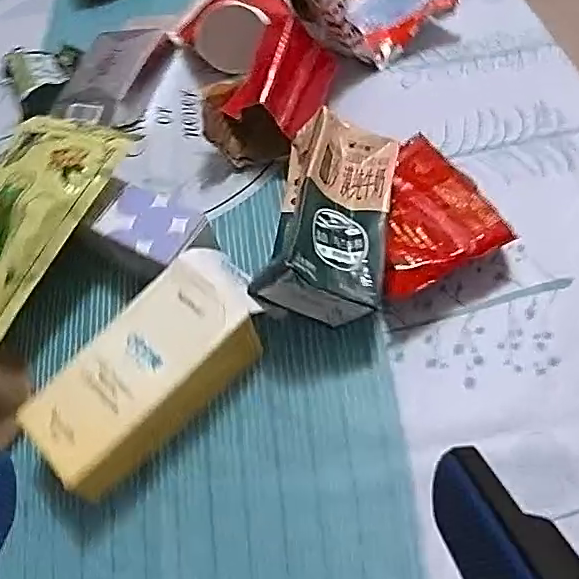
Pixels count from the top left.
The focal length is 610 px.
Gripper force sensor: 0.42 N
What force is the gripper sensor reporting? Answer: 0.42 N
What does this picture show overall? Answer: It shows a jumble of food packaging, including cartons, pouches and wrappers, lying on a patterned cloth, with part of a gripper visible at the bottom right.
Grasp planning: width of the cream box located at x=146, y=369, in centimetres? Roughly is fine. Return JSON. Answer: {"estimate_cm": 6}
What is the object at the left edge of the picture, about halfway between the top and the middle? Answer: It is a yellow-green pouch.
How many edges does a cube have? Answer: Twelve edges
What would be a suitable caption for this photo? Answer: Assorted cartons and wrappers scattered across a teal and white tablecloth.
